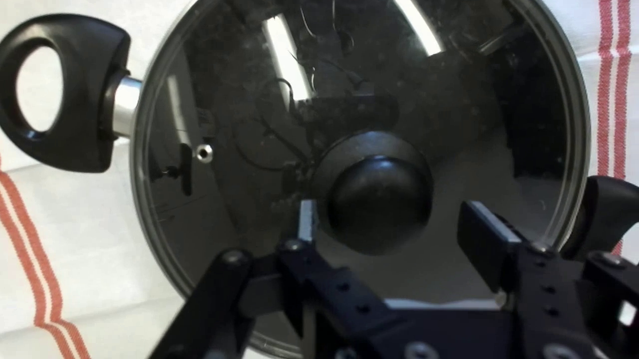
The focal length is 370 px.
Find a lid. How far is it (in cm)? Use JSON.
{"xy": [300, 88], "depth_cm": 17.9}
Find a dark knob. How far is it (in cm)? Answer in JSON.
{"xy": [380, 195], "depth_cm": 15.7}
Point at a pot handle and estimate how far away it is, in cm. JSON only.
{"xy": [90, 43], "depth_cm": 18.5}
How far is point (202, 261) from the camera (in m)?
0.206
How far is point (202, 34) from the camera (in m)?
0.175
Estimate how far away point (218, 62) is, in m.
0.178
